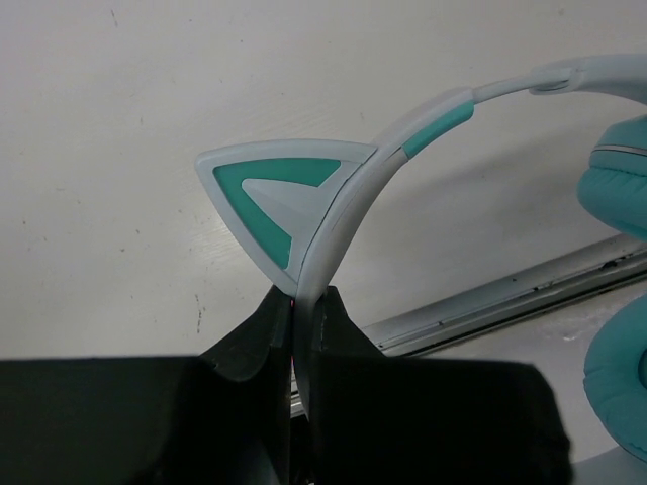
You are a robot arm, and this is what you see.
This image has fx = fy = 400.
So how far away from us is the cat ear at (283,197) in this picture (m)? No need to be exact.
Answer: 0.12 metres
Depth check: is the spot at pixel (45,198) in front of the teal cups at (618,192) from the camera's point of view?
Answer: No
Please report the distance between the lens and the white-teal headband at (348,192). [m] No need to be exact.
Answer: 0.11 metres
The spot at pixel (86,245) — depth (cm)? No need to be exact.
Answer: 41 centimetres
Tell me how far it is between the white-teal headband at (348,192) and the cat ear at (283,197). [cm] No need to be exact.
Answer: 2 centimetres
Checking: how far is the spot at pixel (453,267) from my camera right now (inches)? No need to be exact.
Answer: 14 inches
